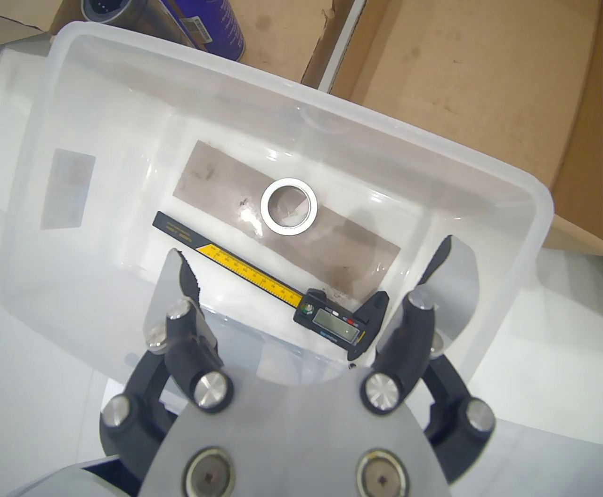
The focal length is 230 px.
### Distance, point 411,274 to the caliper @ 282,294, in cm? Format: JSON
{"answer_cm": 11.8}

### Out of point 340,44 and the caliper @ 282,294, which is closer in? Format: JSON
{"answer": "point 340,44"}

### Camera distance of point 411,274, in cm? Format: JSON
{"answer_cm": 20.3}

### Guess how far point 501,171 is from the lens. (Unit: cm) Format: JSON
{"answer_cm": 10.4}

### how far away is point 501,171 from point 138,165
(Unit: cm) Format: JSON
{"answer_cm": 28.7}

### Of point 452,194 and point 385,119, is the latter farther from the camera? Format: JSON
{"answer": false}

### Work out how far point 452,194 is from point 501,97. (Unit: cm) Format: JSON
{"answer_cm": 12.8}

